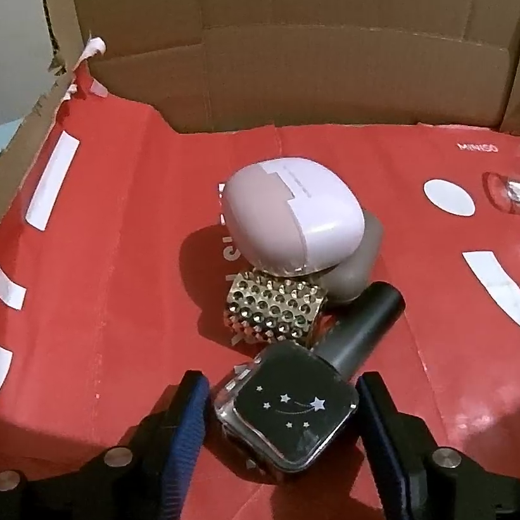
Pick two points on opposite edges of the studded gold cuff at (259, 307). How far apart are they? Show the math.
Actual size ≈ 3.0 cm
Edges: (226, 301), (316, 319)
Size in pixels = √((316 − 226)² + (319 − 301)²) = 92 px
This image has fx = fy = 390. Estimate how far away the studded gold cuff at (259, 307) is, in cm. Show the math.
Depth = focal length × actual size / size in pixels = 390 × 3.0 / 92 = 12.7 cm
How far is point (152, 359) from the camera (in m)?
0.132
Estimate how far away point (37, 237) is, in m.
0.127
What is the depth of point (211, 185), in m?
0.198
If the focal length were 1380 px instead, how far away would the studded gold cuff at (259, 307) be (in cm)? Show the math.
Depth = focal length × actual size / size in pixels = 1380 × 3.0 / 92 = 45.0 cm
